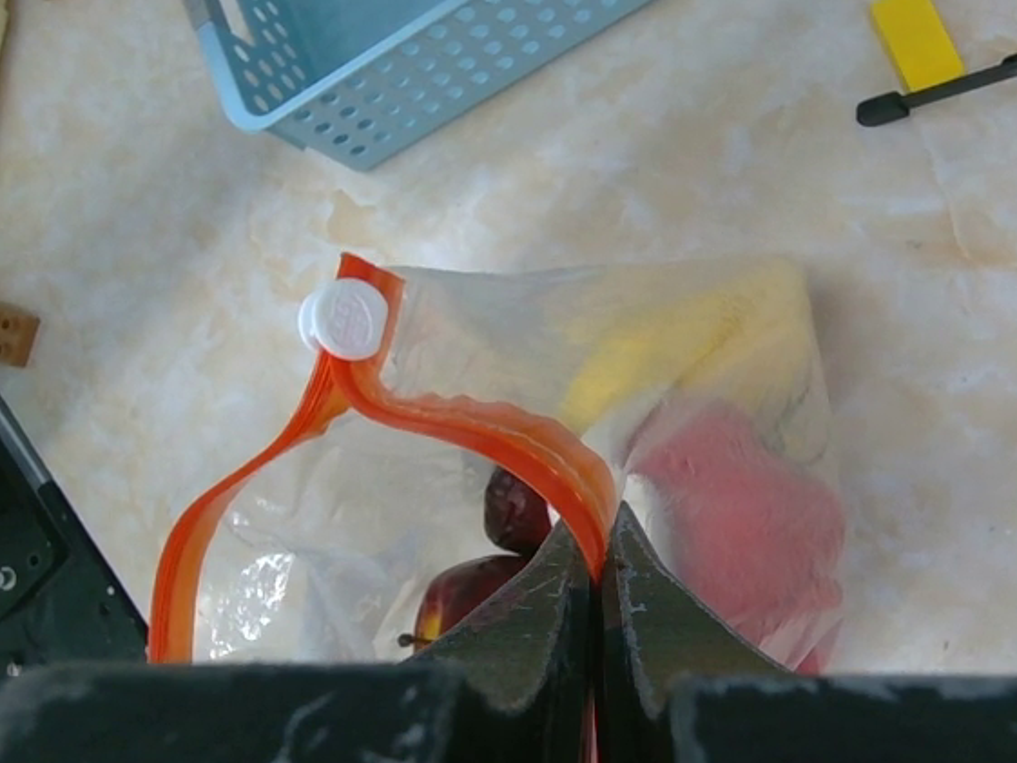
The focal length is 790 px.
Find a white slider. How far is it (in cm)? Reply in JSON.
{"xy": [345, 318], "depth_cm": 14.1}
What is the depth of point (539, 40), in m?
0.386
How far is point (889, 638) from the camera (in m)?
0.348
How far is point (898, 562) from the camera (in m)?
0.350
